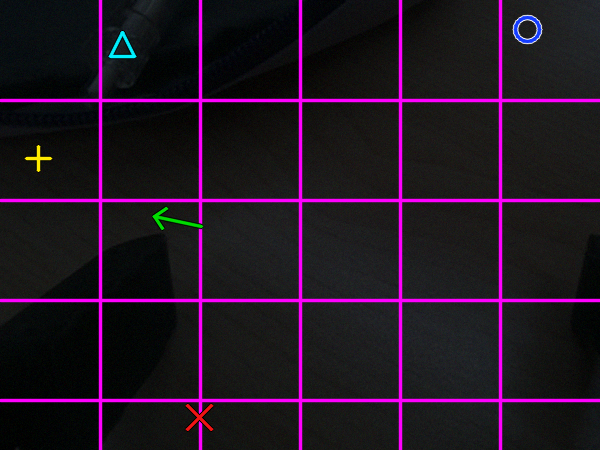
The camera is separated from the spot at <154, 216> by 11 centimetres.
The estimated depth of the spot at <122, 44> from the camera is 11 centimetres.
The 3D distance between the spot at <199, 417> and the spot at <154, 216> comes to 5 centimetres.
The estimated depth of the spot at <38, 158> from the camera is 12 centimetres.
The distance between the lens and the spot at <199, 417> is 9 centimetres.
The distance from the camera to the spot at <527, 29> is 13 centimetres.
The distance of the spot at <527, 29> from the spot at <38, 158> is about 16 centimetres.
